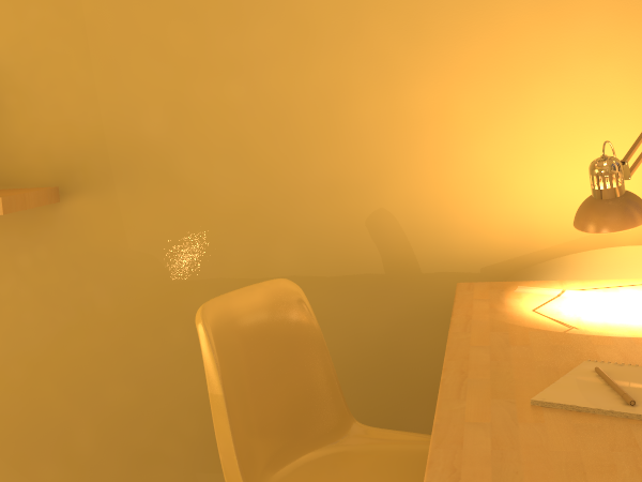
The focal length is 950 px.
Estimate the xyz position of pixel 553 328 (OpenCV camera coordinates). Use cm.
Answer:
(41, 15, 170)

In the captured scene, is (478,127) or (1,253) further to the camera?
(1,253)

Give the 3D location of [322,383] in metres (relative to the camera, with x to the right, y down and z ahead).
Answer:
(0.00, 0.30, 2.01)

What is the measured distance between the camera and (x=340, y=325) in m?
2.36

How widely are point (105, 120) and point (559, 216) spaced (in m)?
1.14

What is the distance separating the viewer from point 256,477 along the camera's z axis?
1787mm

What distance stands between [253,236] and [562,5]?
2.95 ft

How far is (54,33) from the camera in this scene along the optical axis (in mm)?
2381

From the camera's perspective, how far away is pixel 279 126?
232 cm

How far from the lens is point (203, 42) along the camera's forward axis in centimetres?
232

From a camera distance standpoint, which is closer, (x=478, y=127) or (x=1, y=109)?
(x=478, y=127)

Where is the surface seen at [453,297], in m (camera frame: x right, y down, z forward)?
(0.32, 0.14, 2.30)

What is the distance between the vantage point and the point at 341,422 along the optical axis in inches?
79.8

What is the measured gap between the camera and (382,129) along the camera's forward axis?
2277 millimetres

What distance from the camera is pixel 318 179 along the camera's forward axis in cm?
232

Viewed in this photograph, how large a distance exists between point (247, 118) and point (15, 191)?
2.01ft

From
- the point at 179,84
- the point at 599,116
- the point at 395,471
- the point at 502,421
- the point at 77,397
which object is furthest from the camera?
the point at 77,397

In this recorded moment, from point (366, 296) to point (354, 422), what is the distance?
15.8 inches

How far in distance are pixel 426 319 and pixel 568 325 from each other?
0.64 metres

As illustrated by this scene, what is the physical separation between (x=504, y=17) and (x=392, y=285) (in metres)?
0.68

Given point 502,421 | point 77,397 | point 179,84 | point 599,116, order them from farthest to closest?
point 77,397 > point 179,84 > point 599,116 > point 502,421

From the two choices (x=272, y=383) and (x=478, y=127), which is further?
(x=478, y=127)

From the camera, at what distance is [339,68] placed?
89.6 inches
